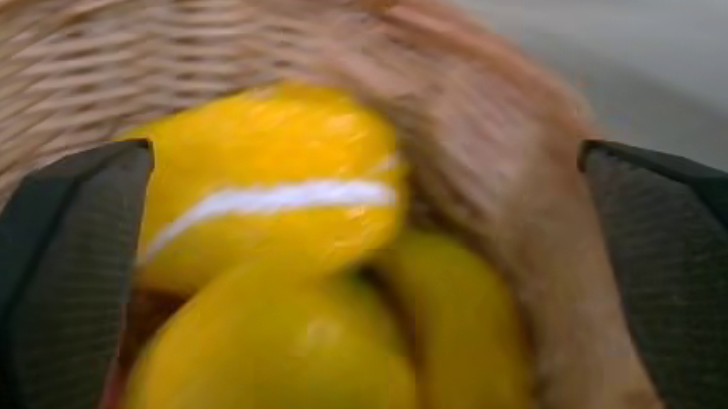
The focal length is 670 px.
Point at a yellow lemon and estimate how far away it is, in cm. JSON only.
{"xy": [271, 404], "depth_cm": 13.9}
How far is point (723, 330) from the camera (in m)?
0.068
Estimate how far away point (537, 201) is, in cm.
16.9
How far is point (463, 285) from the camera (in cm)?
17.6
